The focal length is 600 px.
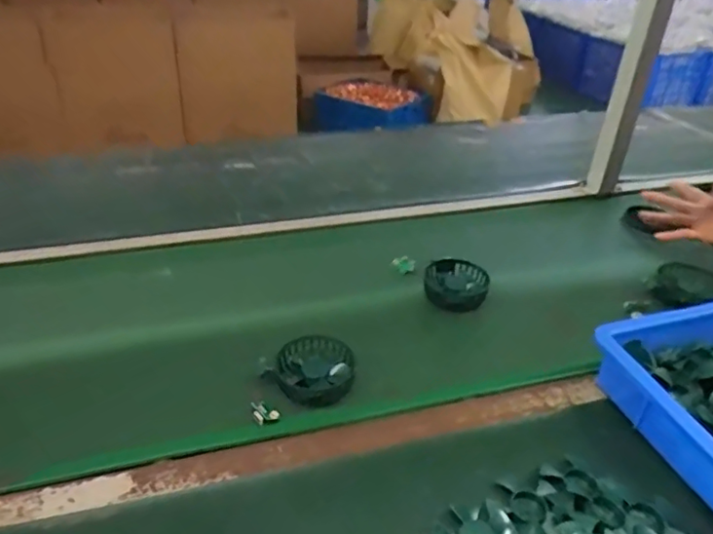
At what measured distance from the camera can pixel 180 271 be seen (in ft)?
2.781

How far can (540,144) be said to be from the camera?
4.232ft

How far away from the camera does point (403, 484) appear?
55.1 centimetres

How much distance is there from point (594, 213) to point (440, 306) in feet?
1.439

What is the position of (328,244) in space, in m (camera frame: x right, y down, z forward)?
(-0.043, -0.035, 0.918)

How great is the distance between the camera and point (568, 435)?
0.607 m

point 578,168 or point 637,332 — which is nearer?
point 637,332

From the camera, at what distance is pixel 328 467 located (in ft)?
1.830

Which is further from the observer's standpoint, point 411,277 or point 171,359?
point 411,277

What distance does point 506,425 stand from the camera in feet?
2.016

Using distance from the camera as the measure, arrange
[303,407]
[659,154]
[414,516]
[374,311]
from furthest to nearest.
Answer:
[659,154]
[374,311]
[303,407]
[414,516]

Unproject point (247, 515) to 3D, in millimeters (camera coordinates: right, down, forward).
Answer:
(-95, 218, 522)

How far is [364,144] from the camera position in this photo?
123.6 centimetres

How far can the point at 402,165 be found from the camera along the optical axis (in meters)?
1.161

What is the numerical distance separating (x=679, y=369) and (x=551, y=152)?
72.5cm

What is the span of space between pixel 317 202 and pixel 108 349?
0.424m

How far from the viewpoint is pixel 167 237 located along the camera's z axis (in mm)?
924

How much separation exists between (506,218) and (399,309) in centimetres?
34.2

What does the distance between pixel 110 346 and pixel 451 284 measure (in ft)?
1.454

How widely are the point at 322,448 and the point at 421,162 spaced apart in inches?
28.41

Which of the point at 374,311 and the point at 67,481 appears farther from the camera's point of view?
the point at 374,311

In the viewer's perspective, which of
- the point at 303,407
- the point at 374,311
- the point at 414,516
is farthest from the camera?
the point at 374,311

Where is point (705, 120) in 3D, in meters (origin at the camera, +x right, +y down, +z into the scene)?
(0.892, -0.374, 1.520)
